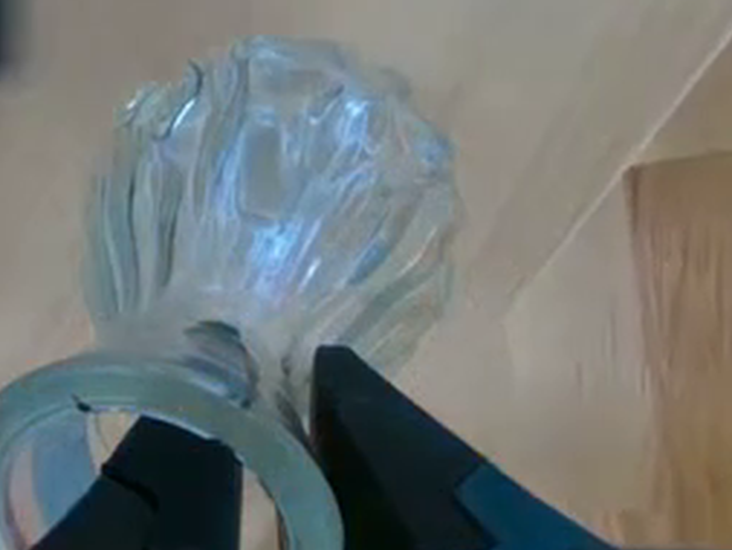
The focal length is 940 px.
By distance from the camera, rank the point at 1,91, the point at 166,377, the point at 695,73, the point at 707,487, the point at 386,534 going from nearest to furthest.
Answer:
the point at 386,534 → the point at 166,377 → the point at 695,73 → the point at 1,91 → the point at 707,487

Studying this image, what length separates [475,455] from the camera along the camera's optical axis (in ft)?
0.27

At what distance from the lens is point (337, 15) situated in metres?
0.19

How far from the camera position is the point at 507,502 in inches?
2.90

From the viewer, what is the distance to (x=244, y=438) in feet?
0.27

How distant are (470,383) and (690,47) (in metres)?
0.19

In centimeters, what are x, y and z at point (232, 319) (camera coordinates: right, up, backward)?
(-1.6, -0.5, -11.1)

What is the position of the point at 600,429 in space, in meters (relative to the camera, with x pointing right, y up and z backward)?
(0.078, -0.053, -0.348)

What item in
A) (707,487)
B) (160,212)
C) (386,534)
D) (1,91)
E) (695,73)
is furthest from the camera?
(707,487)

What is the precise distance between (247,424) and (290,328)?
3.1 cm

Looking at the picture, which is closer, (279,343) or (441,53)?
(279,343)

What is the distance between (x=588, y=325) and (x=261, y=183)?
0.781ft

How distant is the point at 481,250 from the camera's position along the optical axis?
0.20m

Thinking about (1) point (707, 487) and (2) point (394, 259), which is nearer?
(2) point (394, 259)

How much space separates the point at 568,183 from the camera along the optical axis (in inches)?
7.51

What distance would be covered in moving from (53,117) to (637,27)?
123 millimetres

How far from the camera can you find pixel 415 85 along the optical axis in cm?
19.2

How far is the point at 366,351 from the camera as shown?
0.12m

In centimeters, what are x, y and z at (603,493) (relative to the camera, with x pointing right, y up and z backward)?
(7.9, -7.5, -35.2)

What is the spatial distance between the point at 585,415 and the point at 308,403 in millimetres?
268

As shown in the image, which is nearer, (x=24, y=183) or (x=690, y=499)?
(x=24, y=183)

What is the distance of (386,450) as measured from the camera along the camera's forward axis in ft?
0.27

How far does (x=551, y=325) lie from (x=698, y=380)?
0.05 metres
